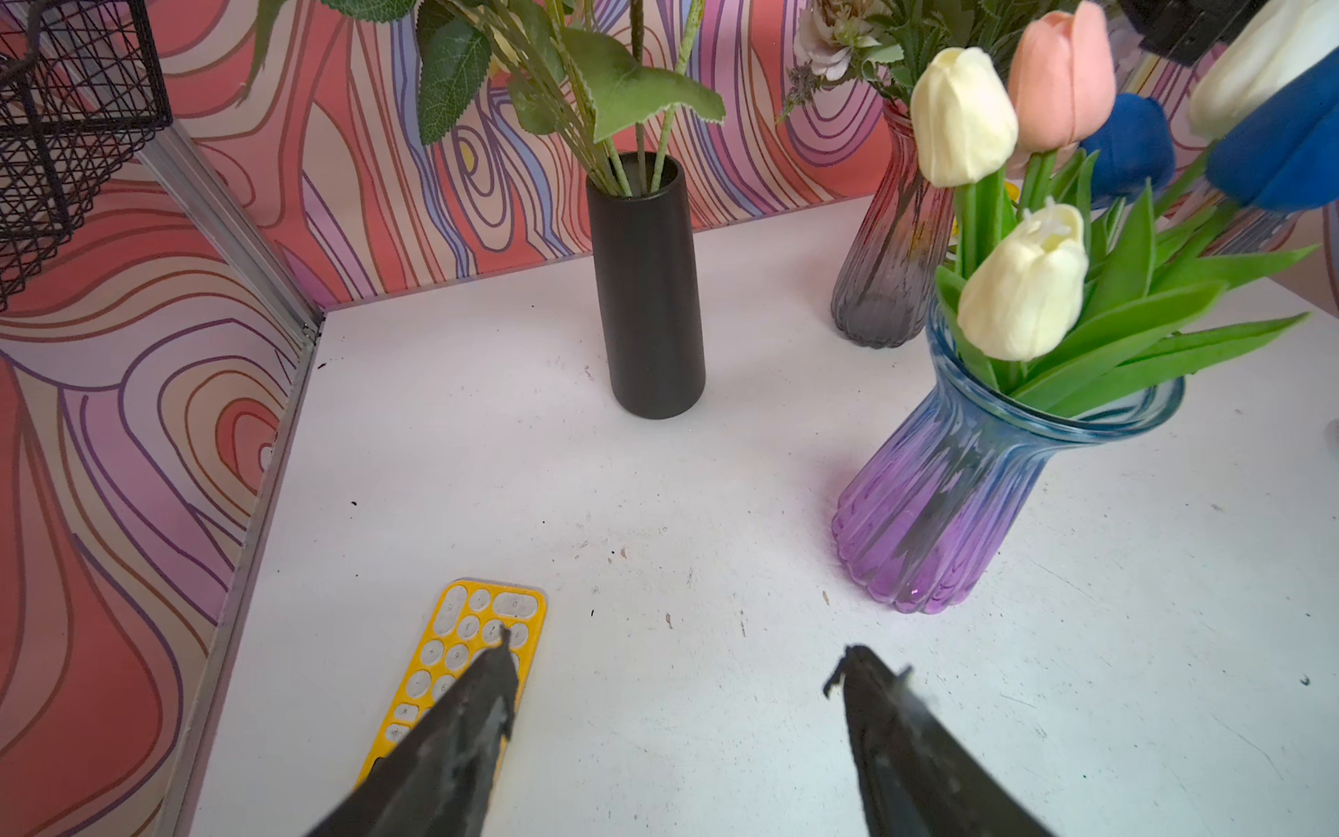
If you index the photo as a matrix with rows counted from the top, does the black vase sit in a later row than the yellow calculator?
No
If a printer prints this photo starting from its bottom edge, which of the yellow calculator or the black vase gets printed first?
The yellow calculator
